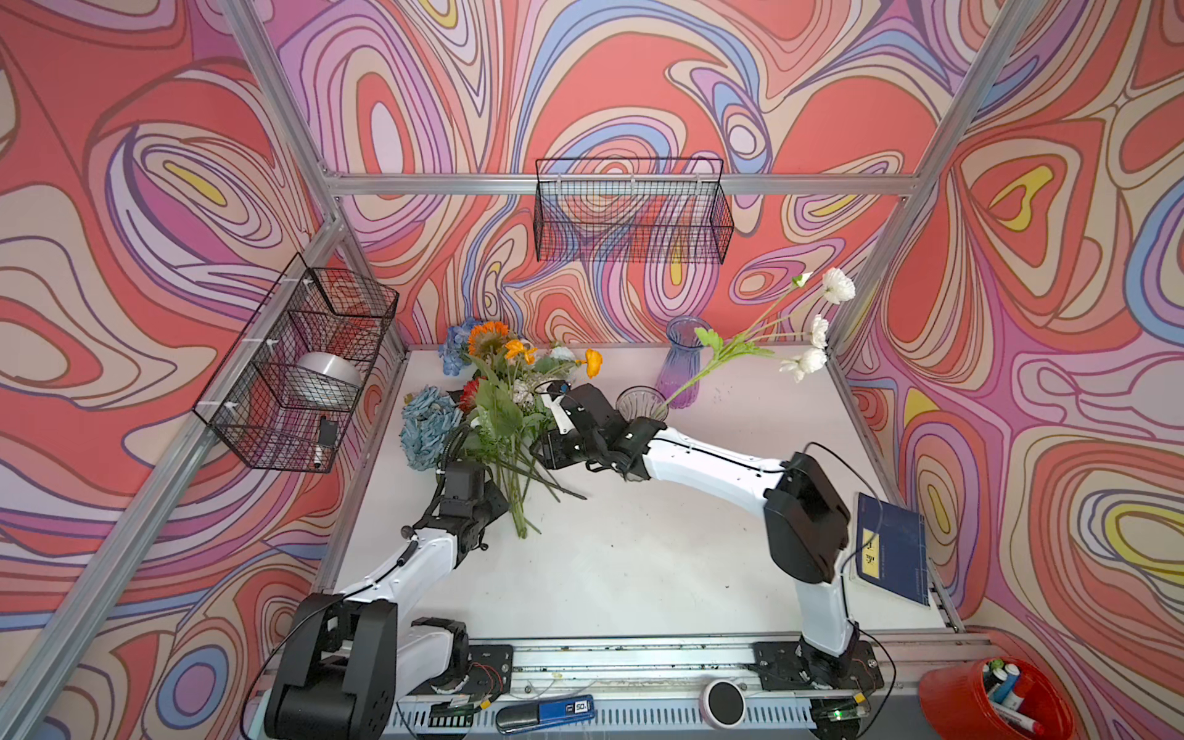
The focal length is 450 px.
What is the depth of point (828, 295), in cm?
73.4
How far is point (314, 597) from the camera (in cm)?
44.1
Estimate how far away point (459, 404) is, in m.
0.97
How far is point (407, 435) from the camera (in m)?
0.89
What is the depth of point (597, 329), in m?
1.25
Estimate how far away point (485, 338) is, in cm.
99.4
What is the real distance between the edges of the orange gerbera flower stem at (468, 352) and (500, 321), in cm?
10.2
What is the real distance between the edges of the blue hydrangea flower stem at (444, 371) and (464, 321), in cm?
13.4
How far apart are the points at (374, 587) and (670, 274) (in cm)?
92.0
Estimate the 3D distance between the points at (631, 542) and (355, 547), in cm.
54.3
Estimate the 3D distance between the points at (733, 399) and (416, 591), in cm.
85.2
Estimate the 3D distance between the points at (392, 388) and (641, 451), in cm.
84.3
